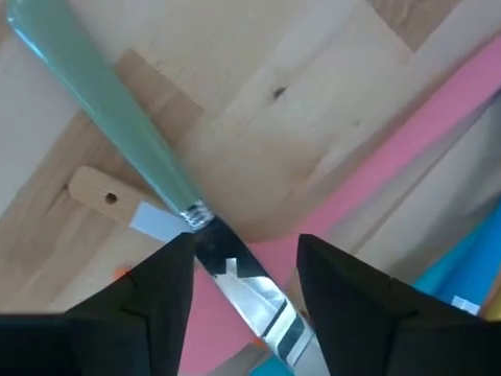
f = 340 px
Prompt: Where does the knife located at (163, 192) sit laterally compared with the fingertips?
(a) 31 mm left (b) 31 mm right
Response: a

